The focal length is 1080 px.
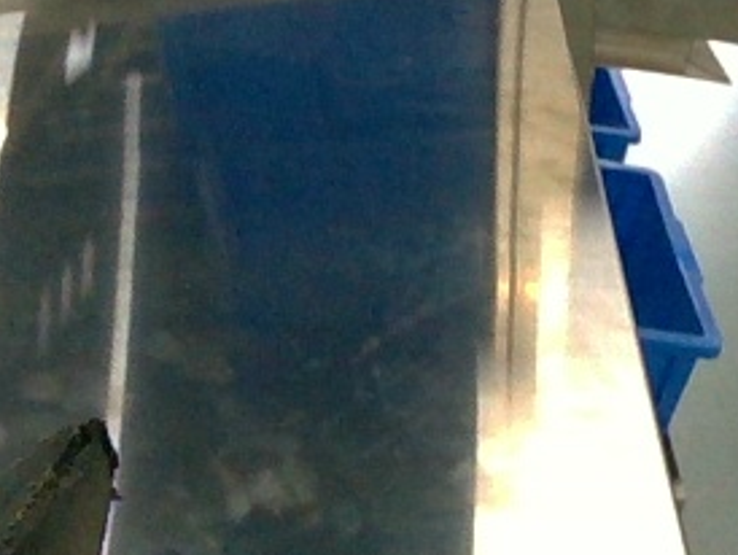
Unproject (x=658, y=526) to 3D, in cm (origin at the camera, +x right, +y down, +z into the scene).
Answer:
(8.3, 7.1, 30.7)

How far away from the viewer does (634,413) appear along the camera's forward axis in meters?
0.347

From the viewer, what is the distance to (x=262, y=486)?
0.327m

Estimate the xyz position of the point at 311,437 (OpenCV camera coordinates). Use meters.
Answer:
(-0.018, 0.050, 0.344)

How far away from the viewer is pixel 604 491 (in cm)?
32.0

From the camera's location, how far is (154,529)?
1.031 ft

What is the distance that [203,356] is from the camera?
38.0cm

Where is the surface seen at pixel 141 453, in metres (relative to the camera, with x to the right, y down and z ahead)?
(-0.069, 0.054, 0.340)

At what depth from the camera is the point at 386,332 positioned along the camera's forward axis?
388 millimetres

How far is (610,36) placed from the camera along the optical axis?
79.9cm

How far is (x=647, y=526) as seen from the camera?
30.8 centimetres

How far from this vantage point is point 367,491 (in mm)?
324
